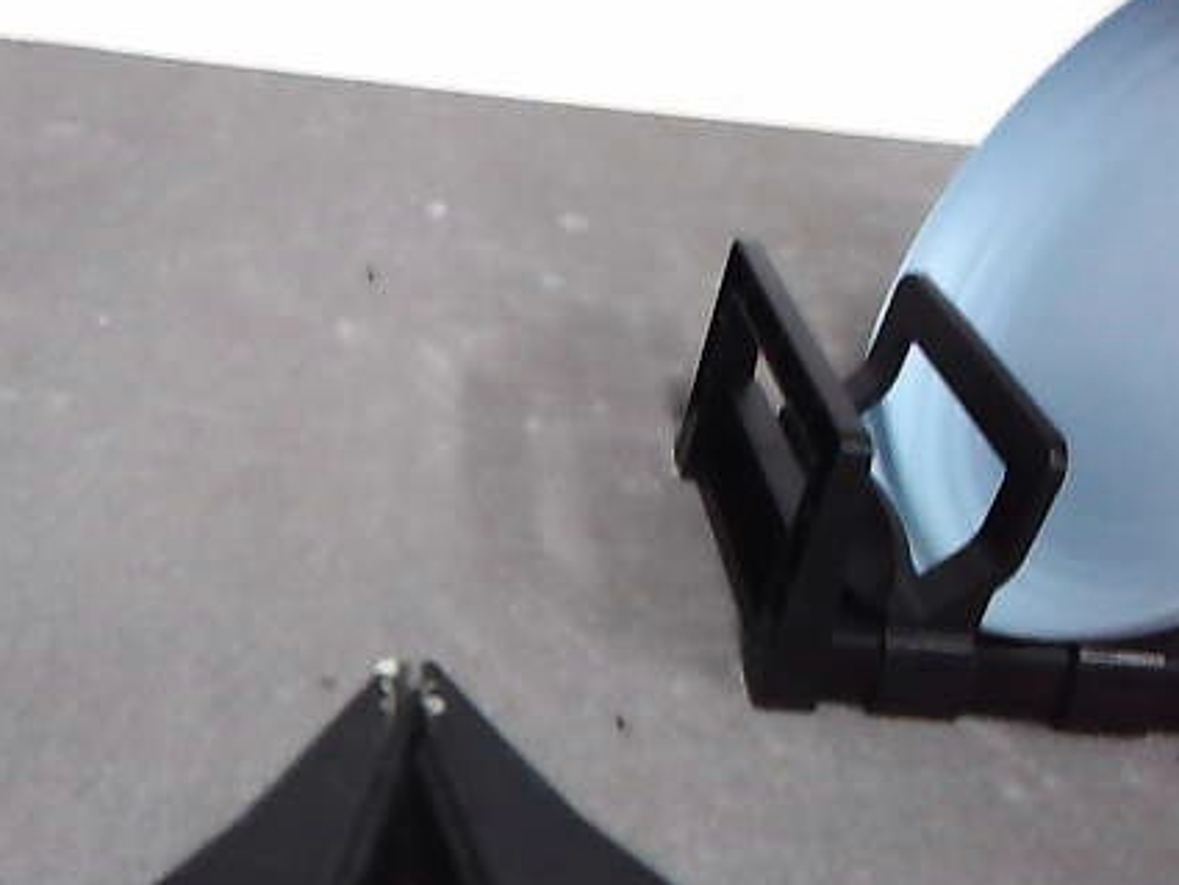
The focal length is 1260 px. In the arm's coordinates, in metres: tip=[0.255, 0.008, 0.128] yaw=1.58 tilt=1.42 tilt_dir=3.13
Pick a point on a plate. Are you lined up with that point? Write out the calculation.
Plate: at (1099, 239)
Spot straight below the gripper: below the image
Error right in the image: about 0.209 m
Error up in the image: about 0.257 m
Image right, in the arm's axes = (cos(yaw), sin(yaw)) = (cos(1.58), sin(1.58)) = (-0.009, 1.000)
Image up, in the arm's axes = (-sin(yaw), cos(yaw)) = (-1.000, -0.009)
Move = error right * image right + error up * image up = 0.209 * (-0.009, 1.000) + 0.257 * (-1.000, -0.009) = (-0.259, 0.207) m
New position = tip + move = (0.255, 0.008) + (-0.259, 0.207) = (-0.004, 0.215) m
Distance to move = sqrt((-0.259)^2 + 0.207^2) = 0.332 m
Lined up (within 0.02 m)? 0.332 >= 0.02, so no
